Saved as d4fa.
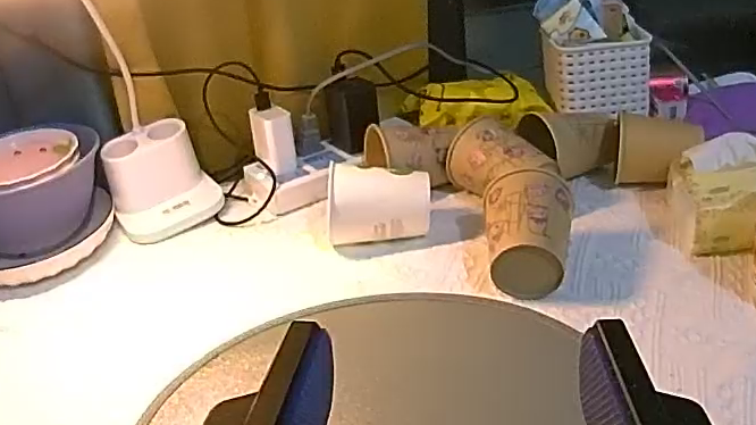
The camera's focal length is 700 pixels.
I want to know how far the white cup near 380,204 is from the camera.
56.1 centimetres.
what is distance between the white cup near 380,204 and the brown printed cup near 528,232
13.4 centimetres.
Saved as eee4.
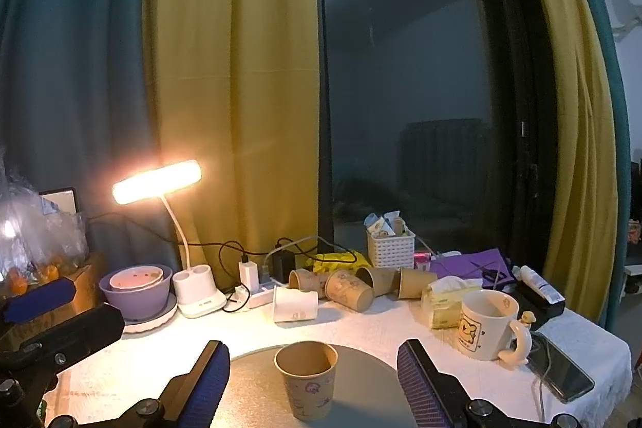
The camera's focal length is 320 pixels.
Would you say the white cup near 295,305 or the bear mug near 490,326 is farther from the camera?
The white cup.
